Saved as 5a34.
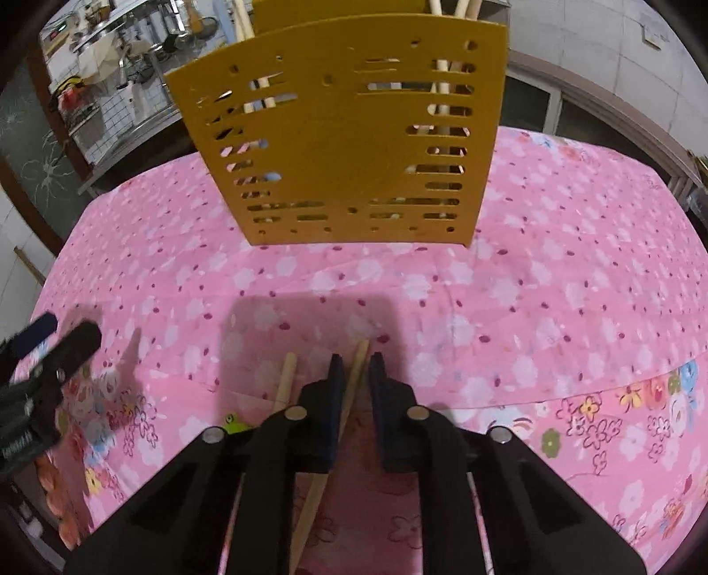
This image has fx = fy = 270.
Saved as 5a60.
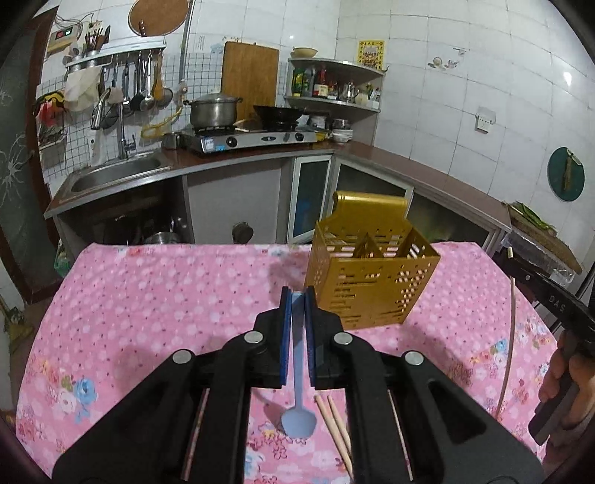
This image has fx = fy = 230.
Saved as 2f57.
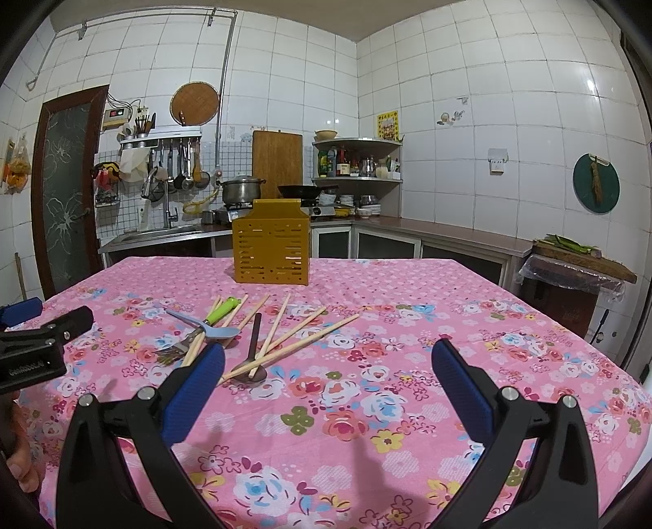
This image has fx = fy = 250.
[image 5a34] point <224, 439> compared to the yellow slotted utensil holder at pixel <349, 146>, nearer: Point <224, 439>
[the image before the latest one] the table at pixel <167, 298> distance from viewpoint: 11.7 inches
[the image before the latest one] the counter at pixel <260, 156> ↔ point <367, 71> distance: 46.5 inches
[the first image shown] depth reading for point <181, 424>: 4.5 inches
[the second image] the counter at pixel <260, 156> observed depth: 40.2 inches
